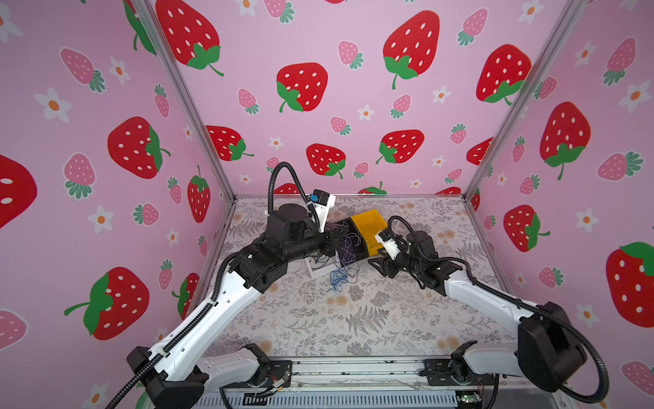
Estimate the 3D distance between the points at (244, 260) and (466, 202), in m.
1.155
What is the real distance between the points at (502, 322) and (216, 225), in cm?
113.0
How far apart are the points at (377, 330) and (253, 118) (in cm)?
89.9
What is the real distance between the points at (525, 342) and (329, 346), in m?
0.551
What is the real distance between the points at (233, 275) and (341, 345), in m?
0.517
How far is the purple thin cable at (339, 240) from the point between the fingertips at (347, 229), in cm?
4.6
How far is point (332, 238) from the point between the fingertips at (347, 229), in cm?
10.7
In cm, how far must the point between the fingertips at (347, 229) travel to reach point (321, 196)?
13.9
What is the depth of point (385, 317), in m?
0.861
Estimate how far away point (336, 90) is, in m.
0.889
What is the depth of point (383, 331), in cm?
83.6
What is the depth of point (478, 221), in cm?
120.0
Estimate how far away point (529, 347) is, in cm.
42.8
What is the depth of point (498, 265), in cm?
104.6
